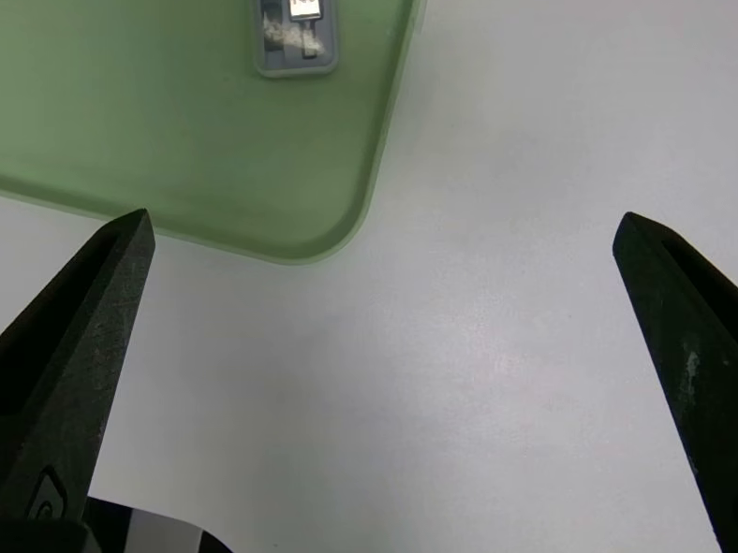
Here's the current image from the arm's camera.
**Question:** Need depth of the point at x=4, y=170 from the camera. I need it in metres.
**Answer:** 0.267 m

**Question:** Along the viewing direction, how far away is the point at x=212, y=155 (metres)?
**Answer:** 0.267 m

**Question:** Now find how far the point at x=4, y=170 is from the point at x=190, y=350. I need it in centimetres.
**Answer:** 12.0 cm

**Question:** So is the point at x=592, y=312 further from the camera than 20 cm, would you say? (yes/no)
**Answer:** Yes

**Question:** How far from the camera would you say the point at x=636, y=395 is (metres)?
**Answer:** 0.289 m

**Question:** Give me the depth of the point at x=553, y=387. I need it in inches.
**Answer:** 11.4 in

